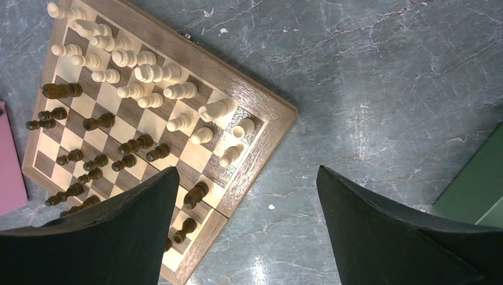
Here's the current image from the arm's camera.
Prompt: Nudging the pink block at column 13, row 190 sideways with fingers on its right side in the camera's view: toward the gripper or away from the gripper?
Response: away from the gripper

Prompt: Should I advise someone starting from the pink block at column 13, row 190 to search to the left in the image for the dark pawn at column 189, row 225?
Response: no

Prompt: For the dark pawn to stay on its side of the gripper but get farther away, must it move left or right in the camera's view?
Response: left

